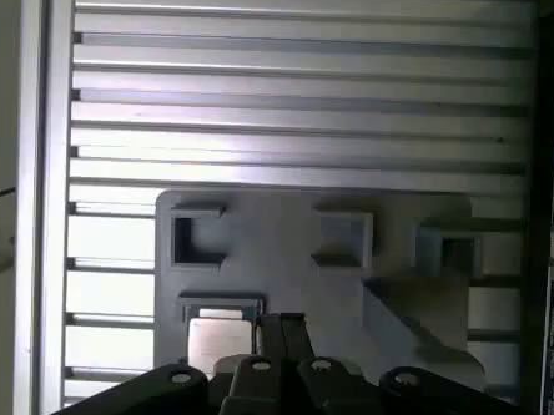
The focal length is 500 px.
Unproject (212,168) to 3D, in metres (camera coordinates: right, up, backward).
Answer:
(-0.045, 0.027, -0.341)

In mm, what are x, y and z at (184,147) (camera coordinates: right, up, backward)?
(-65, 42, -339)

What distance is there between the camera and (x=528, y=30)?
342mm

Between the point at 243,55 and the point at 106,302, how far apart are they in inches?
7.81

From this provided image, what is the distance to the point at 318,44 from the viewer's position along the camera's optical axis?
0.338 metres

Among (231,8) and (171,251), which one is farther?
(231,8)

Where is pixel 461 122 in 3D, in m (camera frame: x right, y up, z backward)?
(0.127, 0.059, -0.347)

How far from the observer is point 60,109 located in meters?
0.330

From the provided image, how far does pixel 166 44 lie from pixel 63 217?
0.141 metres

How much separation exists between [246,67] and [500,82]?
176 millimetres

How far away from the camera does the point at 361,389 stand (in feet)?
0.343

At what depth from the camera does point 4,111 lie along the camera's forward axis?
1132mm

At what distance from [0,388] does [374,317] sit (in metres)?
1.219

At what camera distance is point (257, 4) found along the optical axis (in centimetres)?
33.3

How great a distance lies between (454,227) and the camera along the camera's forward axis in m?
0.348

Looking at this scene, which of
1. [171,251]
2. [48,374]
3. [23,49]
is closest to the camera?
[171,251]

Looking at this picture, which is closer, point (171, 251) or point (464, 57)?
point (171, 251)

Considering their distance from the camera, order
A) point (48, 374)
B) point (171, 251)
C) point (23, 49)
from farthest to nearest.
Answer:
point (48, 374) → point (23, 49) → point (171, 251)

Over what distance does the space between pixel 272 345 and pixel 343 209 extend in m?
0.204

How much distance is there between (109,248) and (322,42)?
0.207m

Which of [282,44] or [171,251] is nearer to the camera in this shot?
[171,251]

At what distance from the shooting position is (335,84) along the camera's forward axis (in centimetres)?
34.0

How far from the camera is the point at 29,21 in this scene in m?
0.323
